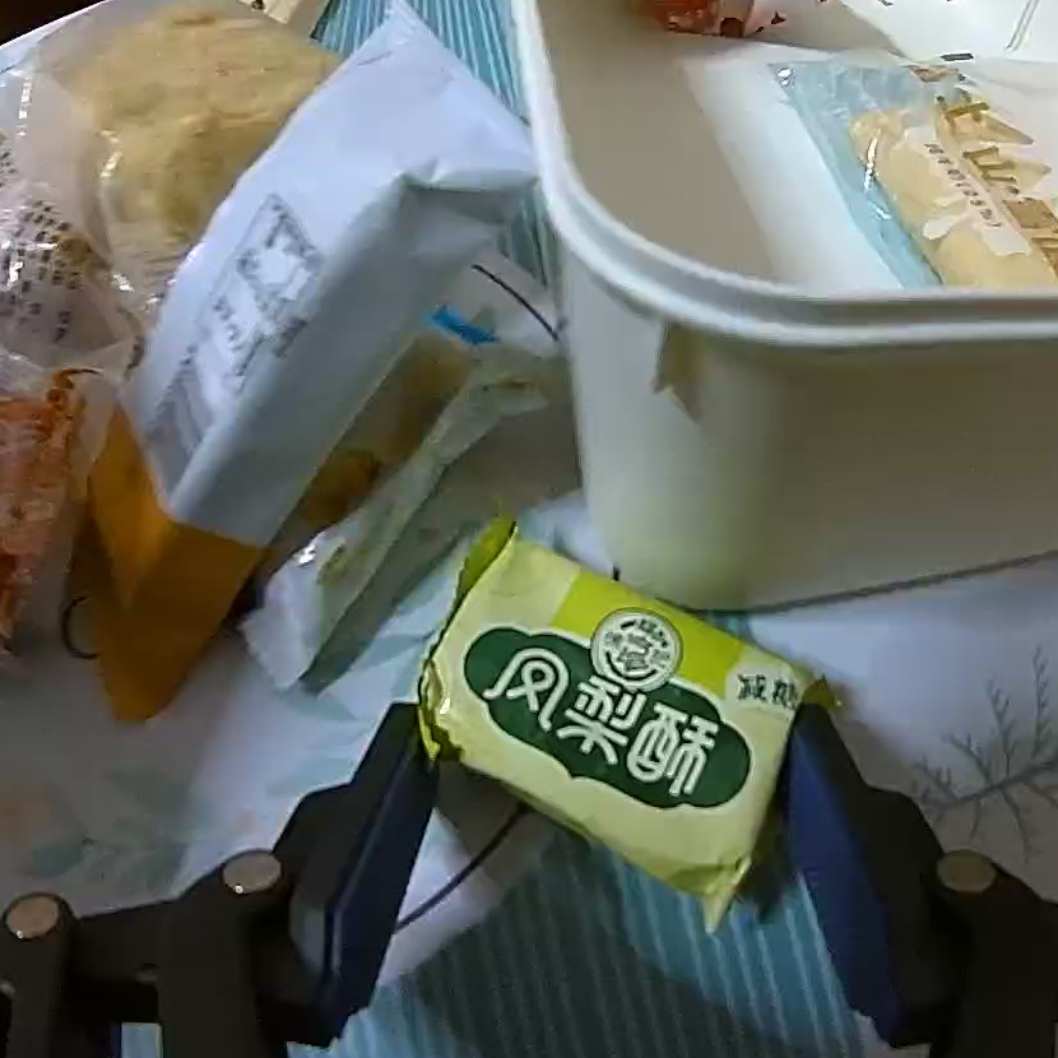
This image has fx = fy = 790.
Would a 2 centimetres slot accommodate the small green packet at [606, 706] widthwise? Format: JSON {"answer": false}
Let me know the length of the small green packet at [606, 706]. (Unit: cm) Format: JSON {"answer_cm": 6}
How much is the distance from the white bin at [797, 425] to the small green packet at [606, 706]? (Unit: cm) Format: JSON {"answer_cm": 5}
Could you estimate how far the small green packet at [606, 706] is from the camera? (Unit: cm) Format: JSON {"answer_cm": 11}
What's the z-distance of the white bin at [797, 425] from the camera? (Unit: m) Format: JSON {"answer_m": 0.08}
